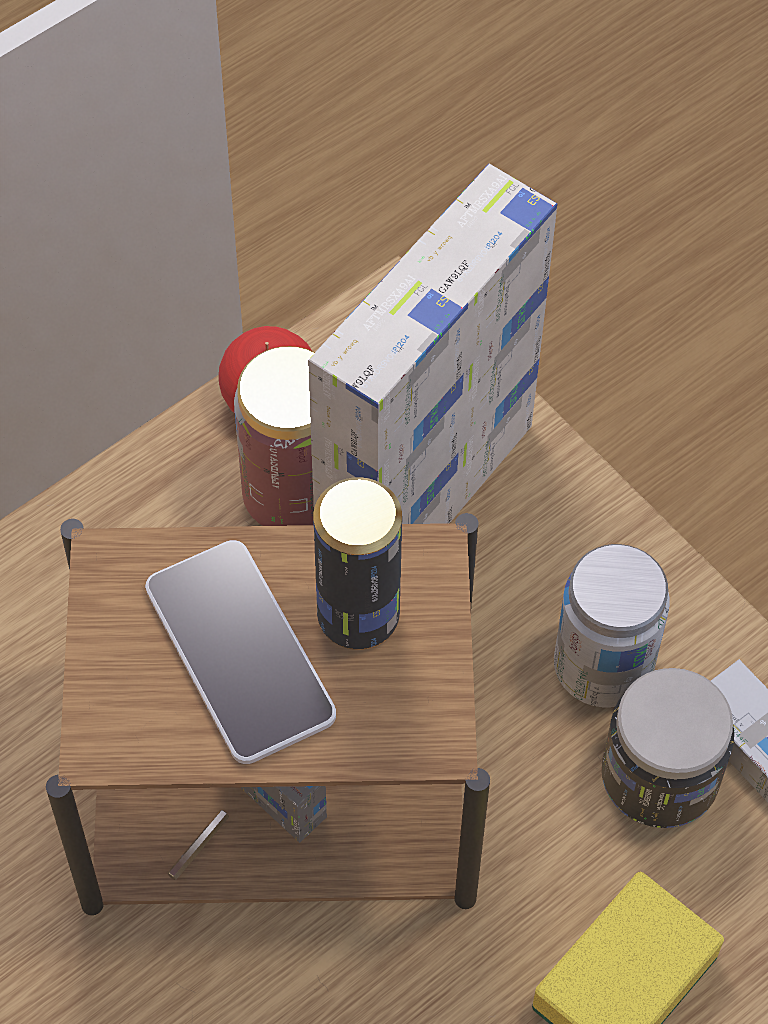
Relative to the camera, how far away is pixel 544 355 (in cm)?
274.8

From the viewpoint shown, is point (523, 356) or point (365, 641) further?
point (523, 356)

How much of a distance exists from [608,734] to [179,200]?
73.6 centimetres

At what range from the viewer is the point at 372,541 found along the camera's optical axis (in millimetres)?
1378

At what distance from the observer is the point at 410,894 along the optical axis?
5.328ft

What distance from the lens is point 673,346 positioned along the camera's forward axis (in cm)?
275.5

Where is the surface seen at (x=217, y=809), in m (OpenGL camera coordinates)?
(-0.118, -0.211, -1.655)

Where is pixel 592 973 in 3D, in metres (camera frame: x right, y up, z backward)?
(0.140, -0.309, -1.563)

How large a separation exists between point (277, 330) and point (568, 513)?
0.263m

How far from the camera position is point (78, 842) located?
150.8 centimetres

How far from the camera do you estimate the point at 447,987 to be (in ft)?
5.241

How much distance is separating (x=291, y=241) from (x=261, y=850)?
1.316 m

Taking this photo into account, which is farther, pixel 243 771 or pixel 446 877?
pixel 446 877

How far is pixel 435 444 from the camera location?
1641mm

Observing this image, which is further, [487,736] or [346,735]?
[487,736]

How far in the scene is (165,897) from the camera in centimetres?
162.2

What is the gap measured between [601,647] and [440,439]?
18.5 centimetres
